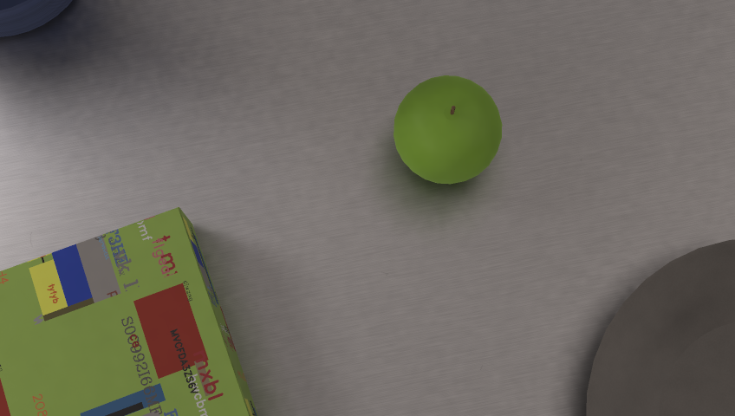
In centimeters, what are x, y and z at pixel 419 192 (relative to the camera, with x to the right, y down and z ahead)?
(3.7, -1.1, 65.6)

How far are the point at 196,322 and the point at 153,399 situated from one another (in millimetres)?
53

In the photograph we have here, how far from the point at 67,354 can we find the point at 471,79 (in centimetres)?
33.4

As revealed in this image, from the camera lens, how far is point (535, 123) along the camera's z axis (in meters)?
0.669

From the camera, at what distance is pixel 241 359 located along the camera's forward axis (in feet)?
2.058

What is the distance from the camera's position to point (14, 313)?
584 millimetres

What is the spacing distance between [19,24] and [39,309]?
0.216 metres

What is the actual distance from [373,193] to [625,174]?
179mm

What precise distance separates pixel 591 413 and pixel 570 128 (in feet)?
0.661

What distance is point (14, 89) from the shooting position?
674 millimetres

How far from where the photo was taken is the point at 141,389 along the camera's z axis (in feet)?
1.879

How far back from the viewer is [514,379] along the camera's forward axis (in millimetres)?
625

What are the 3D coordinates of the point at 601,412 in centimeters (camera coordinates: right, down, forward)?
(15.0, 13.1, 59.9)

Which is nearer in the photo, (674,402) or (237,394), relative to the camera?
(237,394)

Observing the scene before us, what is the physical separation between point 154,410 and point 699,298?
0.362m

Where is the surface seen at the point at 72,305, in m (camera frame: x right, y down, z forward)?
(-0.185, 0.061, 0.585)

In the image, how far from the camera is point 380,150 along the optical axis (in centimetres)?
66.4

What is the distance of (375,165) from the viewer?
0.661 m

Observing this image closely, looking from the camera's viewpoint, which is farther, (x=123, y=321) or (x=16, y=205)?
(x=16, y=205)

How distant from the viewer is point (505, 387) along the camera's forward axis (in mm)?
623
